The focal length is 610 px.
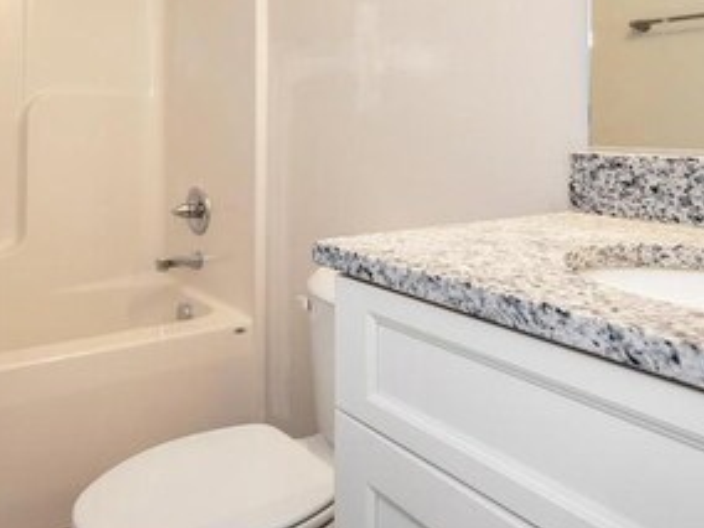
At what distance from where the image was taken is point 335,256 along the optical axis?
2.50 ft

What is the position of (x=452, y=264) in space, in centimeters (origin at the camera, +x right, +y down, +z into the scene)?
(10, -1, 68)

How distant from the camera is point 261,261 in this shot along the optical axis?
1831 mm

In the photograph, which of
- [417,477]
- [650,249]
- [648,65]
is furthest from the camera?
[648,65]

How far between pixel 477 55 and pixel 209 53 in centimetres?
107

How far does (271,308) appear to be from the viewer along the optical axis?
6.12 ft

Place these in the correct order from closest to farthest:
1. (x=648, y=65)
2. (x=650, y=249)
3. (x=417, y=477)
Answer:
(x=417, y=477) → (x=650, y=249) → (x=648, y=65)

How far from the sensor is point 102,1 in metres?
2.04

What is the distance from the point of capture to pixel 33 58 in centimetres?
193

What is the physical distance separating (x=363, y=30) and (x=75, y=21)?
4.01 ft

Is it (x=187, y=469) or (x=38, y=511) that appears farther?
(x=38, y=511)

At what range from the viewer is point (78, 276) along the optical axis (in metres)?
2.14

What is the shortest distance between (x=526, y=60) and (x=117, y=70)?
1593 mm

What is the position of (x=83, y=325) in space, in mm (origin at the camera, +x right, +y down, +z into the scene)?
(-983, 218, 2140)

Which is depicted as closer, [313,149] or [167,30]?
[313,149]

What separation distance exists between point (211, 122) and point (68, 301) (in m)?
0.84

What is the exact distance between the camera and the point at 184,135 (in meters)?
2.13

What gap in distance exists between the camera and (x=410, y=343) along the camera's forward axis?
71cm

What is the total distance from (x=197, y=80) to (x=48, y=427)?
1.19 m

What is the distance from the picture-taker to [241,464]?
1190mm

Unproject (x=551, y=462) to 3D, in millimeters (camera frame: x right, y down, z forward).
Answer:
(161, 161, 596)

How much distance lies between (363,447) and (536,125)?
678 millimetres
